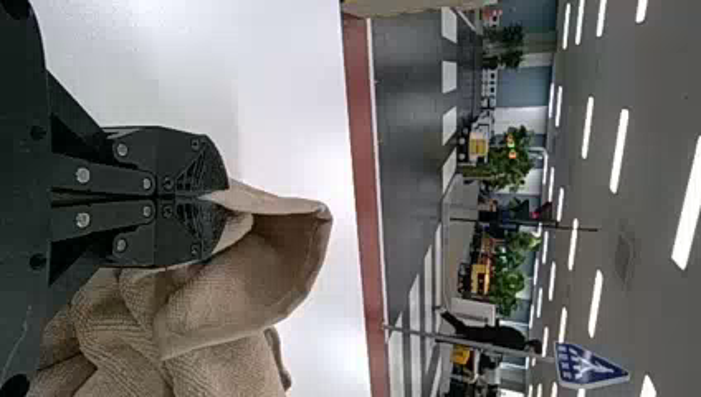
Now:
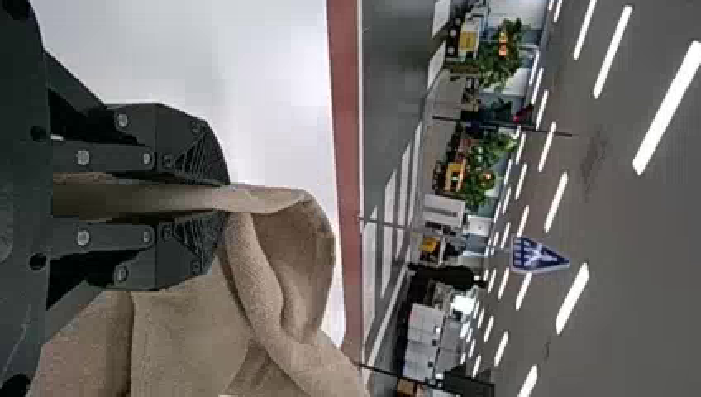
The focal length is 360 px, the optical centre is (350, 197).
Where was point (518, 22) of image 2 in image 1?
[522, 128]
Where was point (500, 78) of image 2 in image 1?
[513, 179]
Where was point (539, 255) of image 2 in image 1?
[590, 365]
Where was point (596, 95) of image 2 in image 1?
[613, 189]
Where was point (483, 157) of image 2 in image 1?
[508, 257]
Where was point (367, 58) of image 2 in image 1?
[384, 166]
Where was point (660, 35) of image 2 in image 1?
[663, 133]
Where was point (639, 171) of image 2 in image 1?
[680, 264]
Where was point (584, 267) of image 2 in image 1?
[647, 381]
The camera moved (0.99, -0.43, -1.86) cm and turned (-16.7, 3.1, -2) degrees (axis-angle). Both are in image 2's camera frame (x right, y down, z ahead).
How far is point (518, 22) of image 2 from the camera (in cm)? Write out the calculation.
Match in image 1: (522, 128)
Lens distortion: small
With the camera's turn undone = (522, 128) rotated by (16.7, -3.1, 2) degrees = (519, 19)
Disparity in y = 19 - 22 = -3 px, too small to triangulate
Depth by eye ≈ 944.2 cm
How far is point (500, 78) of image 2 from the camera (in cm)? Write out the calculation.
Match in image 1: (513, 179)
Lens distortion: small
With the camera's turn undone = (513, 179) rotated by (16.7, -3.1, 2) degrees = (501, 77)
Disparity in x = 501 - 500 = 1 px, too small to triangulate
Depth by eye ≈ 864.1 cm
